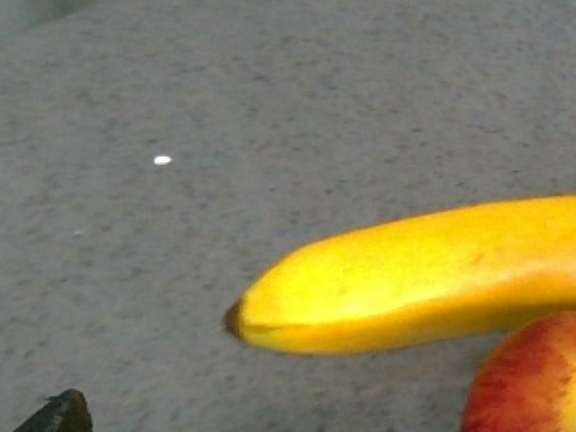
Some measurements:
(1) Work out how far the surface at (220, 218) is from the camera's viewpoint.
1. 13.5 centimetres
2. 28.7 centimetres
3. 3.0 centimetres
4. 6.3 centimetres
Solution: 2
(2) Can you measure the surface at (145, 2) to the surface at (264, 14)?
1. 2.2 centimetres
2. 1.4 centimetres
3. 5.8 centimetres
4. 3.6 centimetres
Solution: 3
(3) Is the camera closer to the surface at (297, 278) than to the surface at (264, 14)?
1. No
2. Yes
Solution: 2
